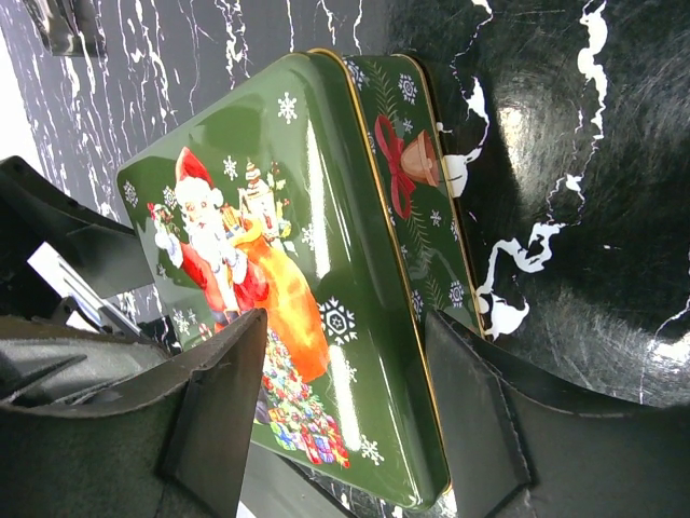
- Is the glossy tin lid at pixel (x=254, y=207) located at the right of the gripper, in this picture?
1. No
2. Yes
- 1
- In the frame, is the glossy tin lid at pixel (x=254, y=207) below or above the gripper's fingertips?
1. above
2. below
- 1
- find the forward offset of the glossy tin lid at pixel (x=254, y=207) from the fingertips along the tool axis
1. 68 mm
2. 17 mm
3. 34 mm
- 3
